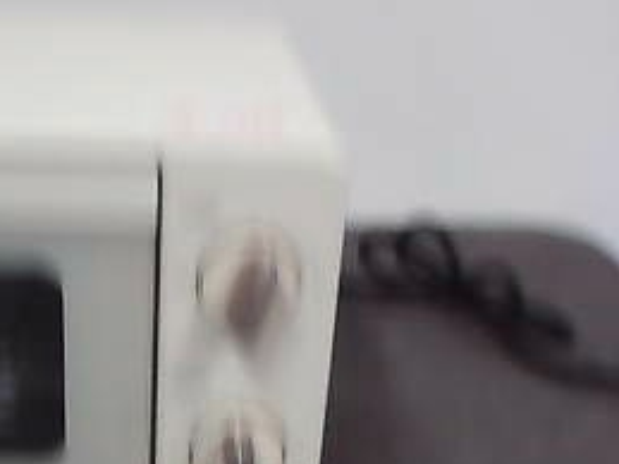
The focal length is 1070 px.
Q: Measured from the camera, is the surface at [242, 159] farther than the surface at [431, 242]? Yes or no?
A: No.
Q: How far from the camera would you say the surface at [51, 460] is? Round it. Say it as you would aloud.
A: Forty-one centimetres.
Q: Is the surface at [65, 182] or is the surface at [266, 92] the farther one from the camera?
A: The surface at [266, 92].
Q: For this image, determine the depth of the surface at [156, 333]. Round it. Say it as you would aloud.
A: Thirty-nine centimetres.
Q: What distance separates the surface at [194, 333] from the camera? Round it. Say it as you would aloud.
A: Thirty-nine centimetres.
